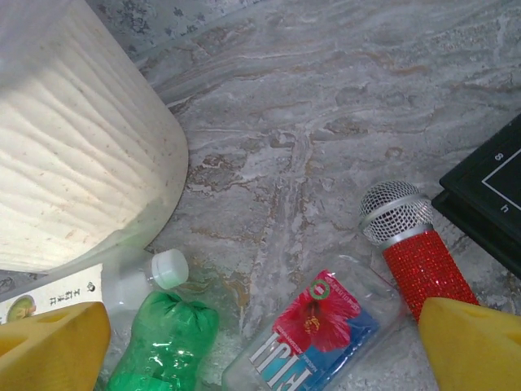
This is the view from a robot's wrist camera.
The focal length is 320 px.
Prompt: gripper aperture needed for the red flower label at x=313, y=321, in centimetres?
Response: About 4.9 cm.

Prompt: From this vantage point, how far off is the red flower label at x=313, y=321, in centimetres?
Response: About 19.2 cm.

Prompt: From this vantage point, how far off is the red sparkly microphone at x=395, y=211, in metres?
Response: About 0.206 m.

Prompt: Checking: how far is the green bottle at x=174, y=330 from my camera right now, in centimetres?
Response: About 21.9 cm.

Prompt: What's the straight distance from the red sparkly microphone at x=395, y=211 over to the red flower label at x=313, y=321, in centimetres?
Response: About 8.7 cm.

